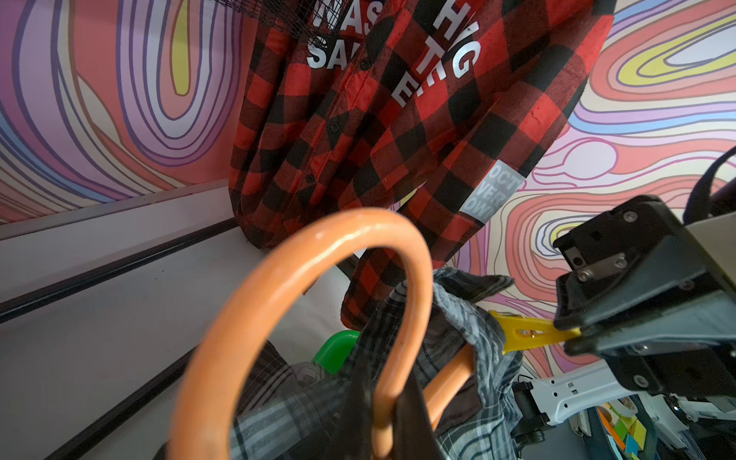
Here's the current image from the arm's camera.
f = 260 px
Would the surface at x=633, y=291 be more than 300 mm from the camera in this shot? Nope
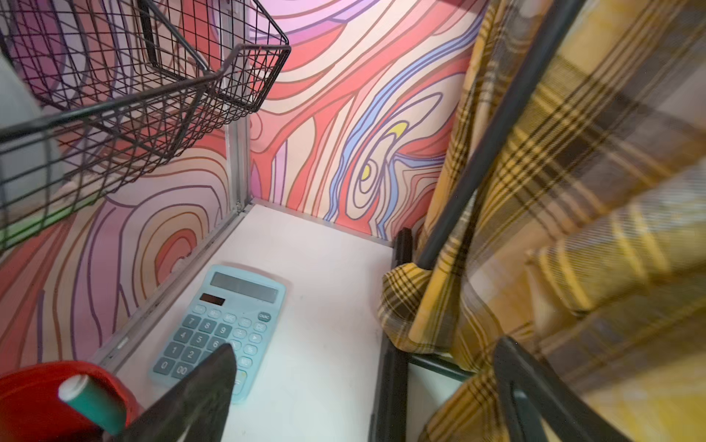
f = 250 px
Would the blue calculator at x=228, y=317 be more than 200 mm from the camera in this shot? Yep
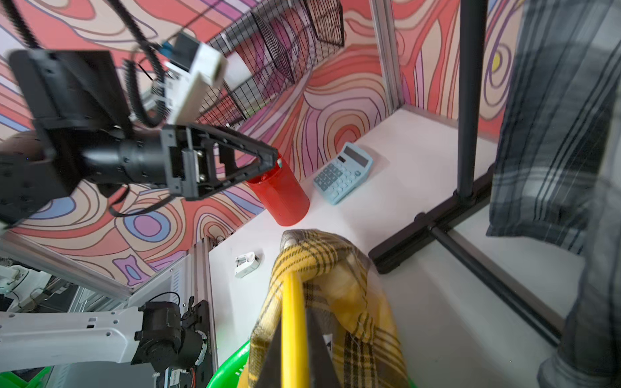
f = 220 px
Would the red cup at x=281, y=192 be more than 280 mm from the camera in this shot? Yep
